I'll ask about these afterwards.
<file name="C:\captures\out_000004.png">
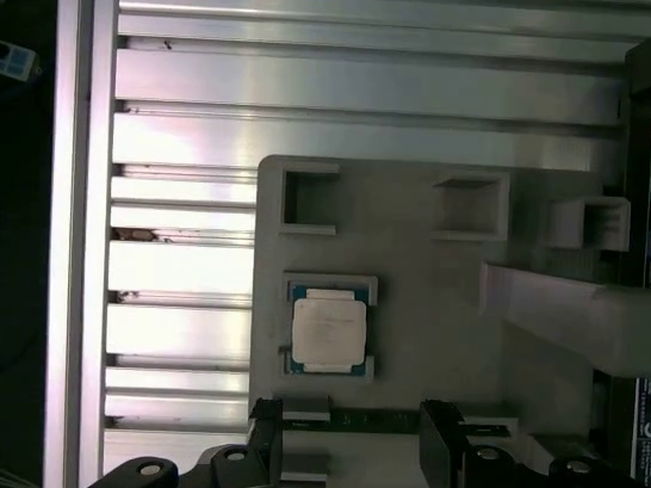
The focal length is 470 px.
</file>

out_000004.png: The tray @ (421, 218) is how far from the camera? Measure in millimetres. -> about 291 mm
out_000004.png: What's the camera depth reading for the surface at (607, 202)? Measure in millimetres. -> about 257 mm
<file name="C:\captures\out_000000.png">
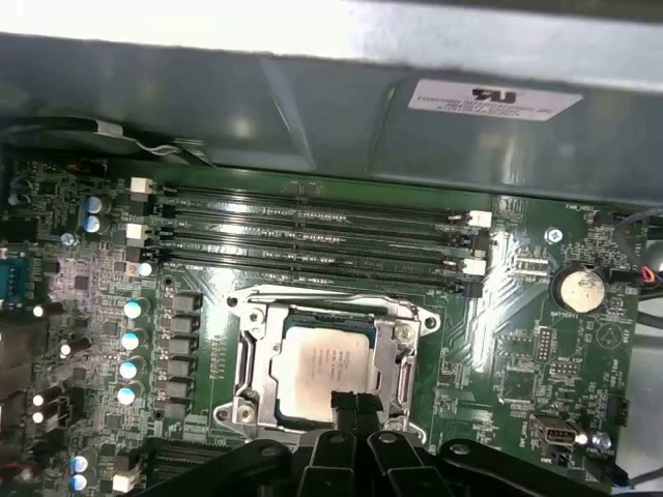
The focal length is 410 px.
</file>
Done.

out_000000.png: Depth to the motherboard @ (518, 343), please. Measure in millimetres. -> about 195 mm
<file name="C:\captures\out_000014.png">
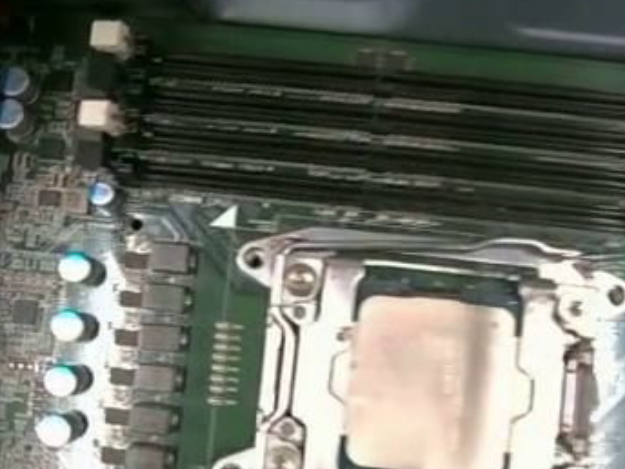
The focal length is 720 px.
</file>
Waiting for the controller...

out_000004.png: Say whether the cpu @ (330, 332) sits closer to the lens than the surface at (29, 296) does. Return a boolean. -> true
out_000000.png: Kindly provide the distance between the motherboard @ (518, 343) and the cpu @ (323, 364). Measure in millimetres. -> about 94 mm
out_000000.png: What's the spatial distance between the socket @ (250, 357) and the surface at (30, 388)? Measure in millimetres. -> about 114 mm
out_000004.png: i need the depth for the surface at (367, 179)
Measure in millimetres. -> about 289 mm
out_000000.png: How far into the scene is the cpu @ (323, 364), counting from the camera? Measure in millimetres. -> about 190 mm
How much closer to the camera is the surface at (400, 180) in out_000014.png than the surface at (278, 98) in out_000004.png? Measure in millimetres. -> 98 mm
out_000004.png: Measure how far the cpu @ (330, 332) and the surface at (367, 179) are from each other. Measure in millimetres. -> about 95 mm
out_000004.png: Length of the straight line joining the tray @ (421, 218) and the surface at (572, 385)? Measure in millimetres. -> about 145 mm
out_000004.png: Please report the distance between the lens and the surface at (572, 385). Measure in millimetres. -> about 300 mm
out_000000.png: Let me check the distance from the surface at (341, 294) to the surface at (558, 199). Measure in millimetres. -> about 112 mm
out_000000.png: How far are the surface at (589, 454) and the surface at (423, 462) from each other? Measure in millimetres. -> about 148 mm
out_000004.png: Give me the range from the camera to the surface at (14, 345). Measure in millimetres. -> about 1097 mm
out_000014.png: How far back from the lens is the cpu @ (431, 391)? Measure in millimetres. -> about 178 mm
